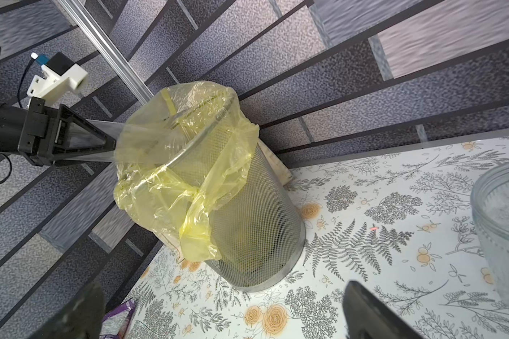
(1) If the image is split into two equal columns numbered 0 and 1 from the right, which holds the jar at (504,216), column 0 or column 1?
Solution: column 0
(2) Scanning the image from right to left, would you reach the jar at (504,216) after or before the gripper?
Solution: before
